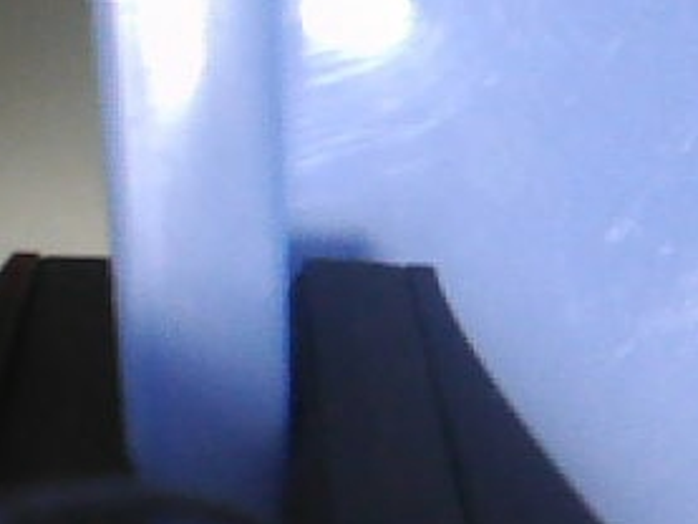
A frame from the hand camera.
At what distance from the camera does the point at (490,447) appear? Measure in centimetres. 9.2 centimeters
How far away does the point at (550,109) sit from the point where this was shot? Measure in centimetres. 15.6 centimeters
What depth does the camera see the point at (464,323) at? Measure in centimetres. 16.6 centimeters
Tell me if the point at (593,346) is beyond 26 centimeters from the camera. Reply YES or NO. NO
